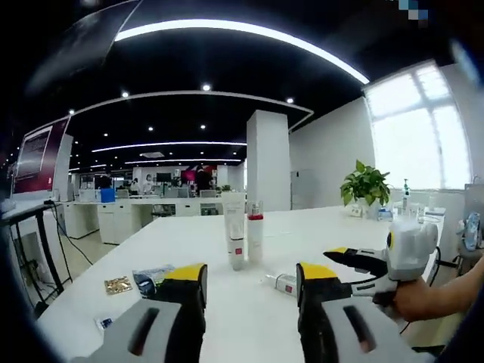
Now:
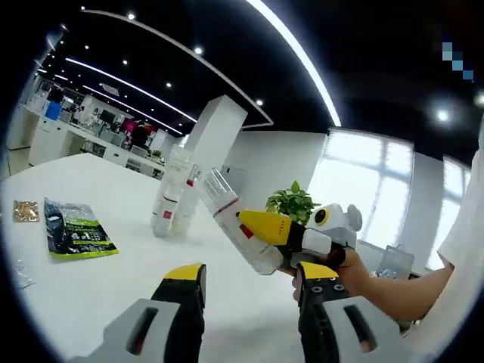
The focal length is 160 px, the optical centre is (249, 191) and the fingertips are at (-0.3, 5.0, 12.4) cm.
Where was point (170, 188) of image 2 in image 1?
[233, 229]
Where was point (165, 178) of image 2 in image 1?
[227, 223]
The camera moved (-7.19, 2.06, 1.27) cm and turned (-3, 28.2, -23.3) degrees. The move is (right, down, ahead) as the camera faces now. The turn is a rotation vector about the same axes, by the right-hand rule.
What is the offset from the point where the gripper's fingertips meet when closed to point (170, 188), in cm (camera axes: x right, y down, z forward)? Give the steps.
Same point in image 1: (233, 229)
Lens distortion: too large to triangulate
Estimated depth ≈ 28.7 cm
Right of the camera ≈ -15.4 cm
Down from the camera ≈ -0.5 cm
Offset = (right, down, depth) − fingertips = (-15.4, -0.5, 28.7) − (-0.3, 5.0, 12.4) = (-15.1, -5.5, 16.3) cm
Would closing now pinch that exact spot? no
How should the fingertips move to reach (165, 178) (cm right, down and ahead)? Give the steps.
Same point in image 1: (227, 223)
Lens distortion: too large to triangulate
Estimated depth ≈ 29.1 cm
Right of the camera ≈ -16.7 cm
Down from the camera ≈ -2.5 cm
Offset = (right, down, depth) − fingertips = (-16.7, -2.5, 29.1) − (-0.3, 5.0, 12.4) = (-16.4, -7.5, 16.7) cm
Would closing now pinch that exact spot? no
